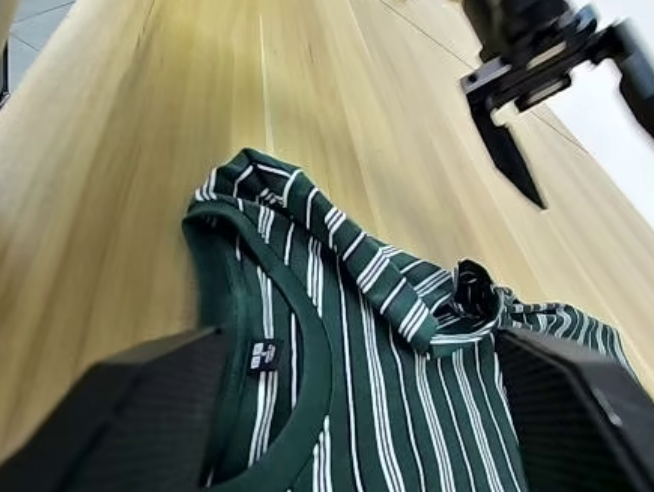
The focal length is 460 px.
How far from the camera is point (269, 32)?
0.481 m

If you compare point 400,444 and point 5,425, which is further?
point 400,444

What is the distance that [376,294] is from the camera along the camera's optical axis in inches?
10.69

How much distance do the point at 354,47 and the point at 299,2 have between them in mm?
84

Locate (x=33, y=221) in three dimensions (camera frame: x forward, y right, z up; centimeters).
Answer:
(19.0, -12.1, 1.0)

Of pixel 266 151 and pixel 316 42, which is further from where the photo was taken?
pixel 316 42

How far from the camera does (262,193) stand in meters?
0.277

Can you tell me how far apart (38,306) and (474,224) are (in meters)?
0.385

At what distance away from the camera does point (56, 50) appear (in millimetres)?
276

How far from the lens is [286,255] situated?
259mm

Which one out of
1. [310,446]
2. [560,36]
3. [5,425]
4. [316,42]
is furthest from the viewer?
[316,42]

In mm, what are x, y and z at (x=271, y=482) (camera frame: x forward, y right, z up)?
(161, -21, -88)

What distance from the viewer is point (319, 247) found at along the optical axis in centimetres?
28.1

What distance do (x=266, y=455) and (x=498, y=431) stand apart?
6.21 inches

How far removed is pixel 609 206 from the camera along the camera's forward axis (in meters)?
0.787

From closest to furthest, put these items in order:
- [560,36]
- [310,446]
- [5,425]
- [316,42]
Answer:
[5,425]
[310,446]
[560,36]
[316,42]

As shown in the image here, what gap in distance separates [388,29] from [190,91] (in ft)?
1.736

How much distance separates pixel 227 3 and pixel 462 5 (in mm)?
242

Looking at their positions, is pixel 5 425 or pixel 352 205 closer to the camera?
pixel 5 425

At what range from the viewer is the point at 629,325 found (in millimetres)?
497

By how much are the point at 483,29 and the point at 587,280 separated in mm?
335

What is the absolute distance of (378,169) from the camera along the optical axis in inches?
16.40

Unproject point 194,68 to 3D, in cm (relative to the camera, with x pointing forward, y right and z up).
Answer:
(35.3, -9.7, 12.8)
